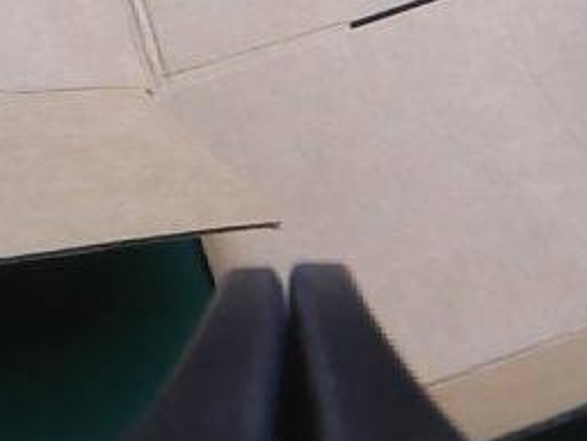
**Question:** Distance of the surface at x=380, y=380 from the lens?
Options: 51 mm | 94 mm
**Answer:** 94 mm

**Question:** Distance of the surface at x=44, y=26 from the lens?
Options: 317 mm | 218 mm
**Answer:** 317 mm

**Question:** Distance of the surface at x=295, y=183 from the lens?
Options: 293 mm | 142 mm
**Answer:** 293 mm

